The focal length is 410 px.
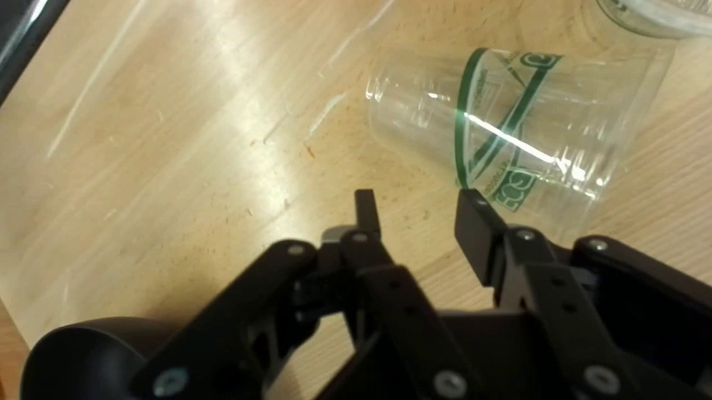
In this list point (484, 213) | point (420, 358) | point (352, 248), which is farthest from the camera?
point (484, 213)

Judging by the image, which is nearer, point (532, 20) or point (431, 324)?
point (431, 324)

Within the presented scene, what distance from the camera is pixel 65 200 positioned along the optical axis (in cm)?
38.5

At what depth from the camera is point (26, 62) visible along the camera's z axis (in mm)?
371

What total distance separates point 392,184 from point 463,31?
0.103 m

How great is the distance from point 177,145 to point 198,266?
0.100 meters

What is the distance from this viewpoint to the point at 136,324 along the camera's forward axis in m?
0.302

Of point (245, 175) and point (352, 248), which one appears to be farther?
point (245, 175)

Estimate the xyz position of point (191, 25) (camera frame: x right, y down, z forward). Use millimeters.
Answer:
(-127, -136, 314)

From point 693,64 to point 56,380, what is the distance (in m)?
0.497

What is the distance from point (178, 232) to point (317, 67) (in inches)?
7.10

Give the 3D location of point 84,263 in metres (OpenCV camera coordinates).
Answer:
(-0.259, 0.058, 0.388)

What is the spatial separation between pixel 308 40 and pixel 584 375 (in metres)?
0.264

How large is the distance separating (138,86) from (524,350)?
0.356 metres

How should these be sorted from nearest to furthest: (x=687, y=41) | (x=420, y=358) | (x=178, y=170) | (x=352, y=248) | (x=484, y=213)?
(x=420, y=358) → (x=352, y=248) → (x=484, y=213) → (x=687, y=41) → (x=178, y=170)

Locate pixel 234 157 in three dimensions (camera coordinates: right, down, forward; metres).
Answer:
(-0.094, -0.034, 0.313)

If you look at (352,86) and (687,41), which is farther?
(352,86)

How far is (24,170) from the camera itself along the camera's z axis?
399 millimetres

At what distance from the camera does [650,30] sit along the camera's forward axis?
0.211 meters

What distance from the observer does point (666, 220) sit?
220mm

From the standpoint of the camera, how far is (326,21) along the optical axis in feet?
0.899

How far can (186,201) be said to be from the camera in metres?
0.333

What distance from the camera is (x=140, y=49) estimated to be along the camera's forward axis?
0.332m
